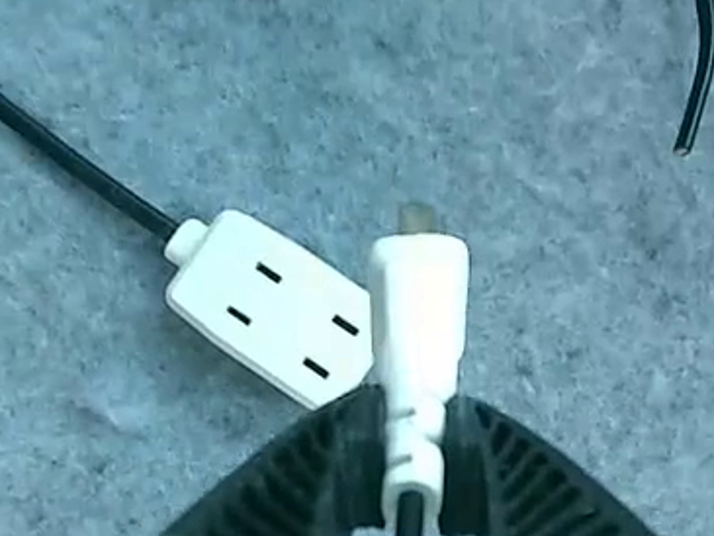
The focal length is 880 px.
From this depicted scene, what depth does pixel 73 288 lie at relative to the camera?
23.3 cm

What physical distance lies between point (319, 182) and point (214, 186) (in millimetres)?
27

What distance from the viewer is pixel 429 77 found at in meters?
0.227

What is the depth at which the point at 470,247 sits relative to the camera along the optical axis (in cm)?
22.4

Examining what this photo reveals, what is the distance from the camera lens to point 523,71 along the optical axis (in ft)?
0.737

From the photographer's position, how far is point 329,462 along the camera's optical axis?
0.111 metres

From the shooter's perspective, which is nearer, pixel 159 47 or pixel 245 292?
pixel 245 292

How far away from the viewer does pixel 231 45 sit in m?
0.232

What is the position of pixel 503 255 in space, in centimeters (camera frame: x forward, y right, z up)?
(22.3, 3.7, 0.3)

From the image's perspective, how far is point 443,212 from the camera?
8.87 inches

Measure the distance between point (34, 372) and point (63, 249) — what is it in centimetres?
3.1

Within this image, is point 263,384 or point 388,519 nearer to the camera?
point 388,519

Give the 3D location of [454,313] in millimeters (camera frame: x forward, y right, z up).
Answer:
(126, 14, -7)

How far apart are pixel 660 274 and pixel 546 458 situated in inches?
4.86

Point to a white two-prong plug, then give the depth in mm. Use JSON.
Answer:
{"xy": [419, 300], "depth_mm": 125}

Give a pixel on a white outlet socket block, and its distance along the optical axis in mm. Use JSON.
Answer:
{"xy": [270, 304], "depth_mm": 209}

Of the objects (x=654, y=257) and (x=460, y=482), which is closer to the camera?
(x=460, y=482)

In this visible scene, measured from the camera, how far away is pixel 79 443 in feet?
0.754

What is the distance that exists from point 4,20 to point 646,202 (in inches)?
6.66
